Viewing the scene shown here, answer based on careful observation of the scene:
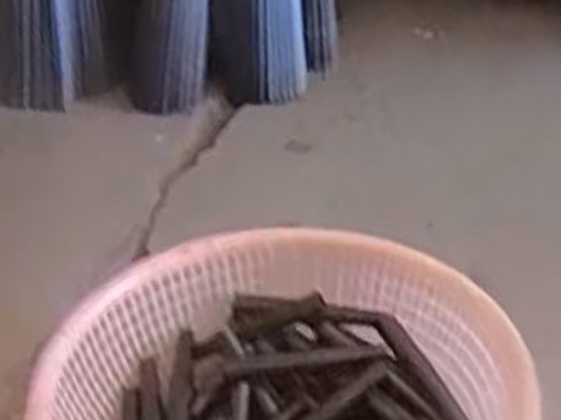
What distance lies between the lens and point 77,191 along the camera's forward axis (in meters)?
1.353

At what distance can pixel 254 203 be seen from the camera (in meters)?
1.327

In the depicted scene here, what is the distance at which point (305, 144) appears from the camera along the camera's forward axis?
4.615ft

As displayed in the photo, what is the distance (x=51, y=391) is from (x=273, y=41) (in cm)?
77.9

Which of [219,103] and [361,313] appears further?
[219,103]

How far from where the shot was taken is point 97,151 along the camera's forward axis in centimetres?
140.4

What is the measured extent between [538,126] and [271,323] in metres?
0.542

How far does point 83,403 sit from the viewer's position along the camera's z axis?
0.934 meters

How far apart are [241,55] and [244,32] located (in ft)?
0.122

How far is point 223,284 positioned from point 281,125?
41.6 centimetres

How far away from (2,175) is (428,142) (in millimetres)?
564

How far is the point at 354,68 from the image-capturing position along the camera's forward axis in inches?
60.39

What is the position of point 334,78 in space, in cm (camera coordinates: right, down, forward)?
(7.4, -18.1, 149.3)

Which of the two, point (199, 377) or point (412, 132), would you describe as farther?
point (412, 132)

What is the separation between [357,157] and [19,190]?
0.445 m

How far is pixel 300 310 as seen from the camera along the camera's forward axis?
1.024 meters

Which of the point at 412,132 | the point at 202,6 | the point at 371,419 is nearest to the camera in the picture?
the point at 371,419

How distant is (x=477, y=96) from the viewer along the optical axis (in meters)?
1.479

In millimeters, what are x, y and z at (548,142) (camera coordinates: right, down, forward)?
(338, -85, 1366)

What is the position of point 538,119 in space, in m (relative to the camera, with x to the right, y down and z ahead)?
(0.336, -0.118, 1.410)

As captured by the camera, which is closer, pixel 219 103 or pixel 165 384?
pixel 165 384

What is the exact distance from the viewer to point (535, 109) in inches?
56.48

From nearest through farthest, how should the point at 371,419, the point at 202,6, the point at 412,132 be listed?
1. the point at 371,419
2. the point at 412,132
3. the point at 202,6
